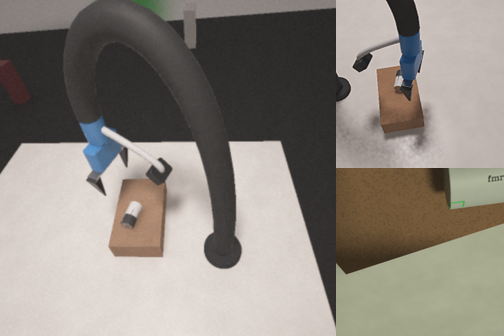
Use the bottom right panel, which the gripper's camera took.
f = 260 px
> Depth reading at the surface at (394, 326) (centimetres)? Roughly is fine.
approximately 38 cm
> Check which of the battery at (492, 185) and the surface at (382, 302) is farther from the camera.
the surface at (382, 302)
> Say how far the surface at (413, 169) is from the battery at (492, 185). Use centimetres. Roughly is fine.
approximately 5 cm
> Estimate, in the real 3D scene, the distance from the surface at (394, 326) to the surface at (400, 266). Use centimetres. Roughly is fine.
approximately 13 cm
> Which is nearer to us in this shot, the surface at (381, 240) or the surface at (493, 183)?
the surface at (493, 183)
> Is the surface at (413, 169) further away from the camera than the surface at (400, 266)? True or false?
false
> Please tell me the depth of the surface at (453, 264) as seen from the camera. Use centimetres. Roughly is fine.
approximately 29 cm
